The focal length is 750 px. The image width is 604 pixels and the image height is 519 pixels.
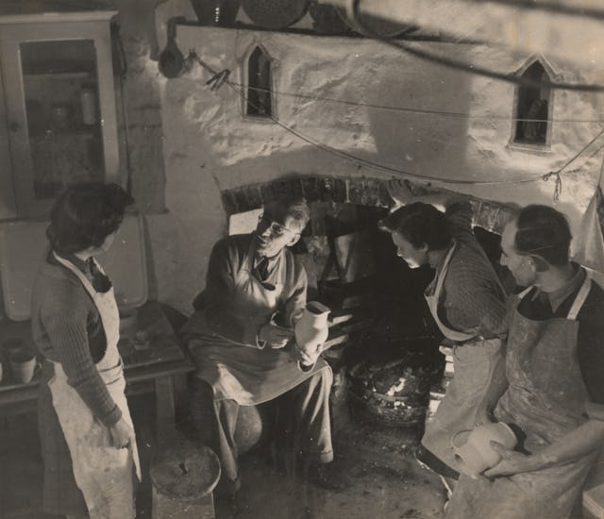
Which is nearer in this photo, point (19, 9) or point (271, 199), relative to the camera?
point (19, 9)

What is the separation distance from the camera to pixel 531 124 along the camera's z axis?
101 inches

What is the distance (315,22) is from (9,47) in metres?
1.01

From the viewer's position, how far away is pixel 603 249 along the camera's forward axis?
2475mm

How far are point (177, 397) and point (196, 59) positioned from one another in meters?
1.26

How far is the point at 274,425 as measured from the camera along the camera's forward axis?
3121mm

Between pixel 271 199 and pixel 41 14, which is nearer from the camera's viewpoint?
pixel 41 14

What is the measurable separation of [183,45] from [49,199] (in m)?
0.70

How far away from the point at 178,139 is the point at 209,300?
0.64m

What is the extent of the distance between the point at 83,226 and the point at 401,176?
1.18 meters

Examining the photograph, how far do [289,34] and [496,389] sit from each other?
141cm

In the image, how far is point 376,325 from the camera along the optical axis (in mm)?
3334

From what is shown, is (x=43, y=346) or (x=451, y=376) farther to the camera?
(x=451, y=376)

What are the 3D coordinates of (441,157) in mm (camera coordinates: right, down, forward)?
(508, -374, 2746)

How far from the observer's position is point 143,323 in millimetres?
2832

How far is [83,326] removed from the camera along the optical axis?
2371 mm

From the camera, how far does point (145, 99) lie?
2.64 m

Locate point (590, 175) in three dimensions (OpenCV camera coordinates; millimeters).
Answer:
(959, -278, 2502)

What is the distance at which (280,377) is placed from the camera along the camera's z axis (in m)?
2.99

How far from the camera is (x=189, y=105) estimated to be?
2701 millimetres

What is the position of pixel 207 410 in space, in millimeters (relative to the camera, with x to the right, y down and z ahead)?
(-368, 584, 2916)
